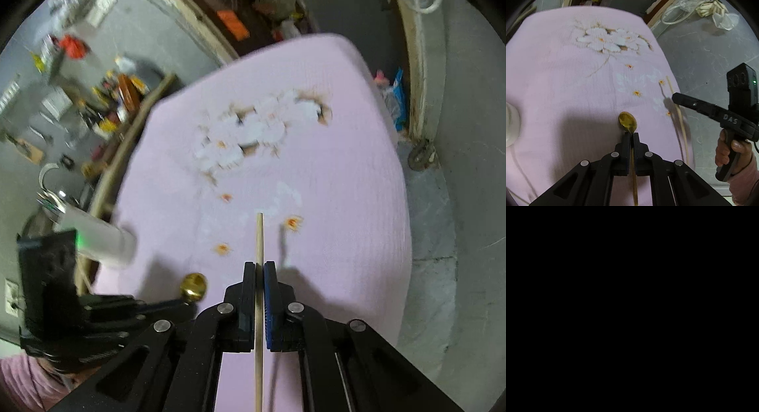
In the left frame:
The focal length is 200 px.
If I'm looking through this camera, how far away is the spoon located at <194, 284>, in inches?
6.7 inches
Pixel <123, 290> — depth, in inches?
9.6 inches
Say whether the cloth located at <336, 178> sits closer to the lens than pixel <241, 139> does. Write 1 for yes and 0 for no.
1
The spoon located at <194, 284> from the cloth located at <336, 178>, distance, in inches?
6.0 inches
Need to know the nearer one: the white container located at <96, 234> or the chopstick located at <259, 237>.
the chopstick
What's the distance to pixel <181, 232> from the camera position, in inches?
8.4 inches
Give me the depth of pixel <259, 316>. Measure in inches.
4.1 inches
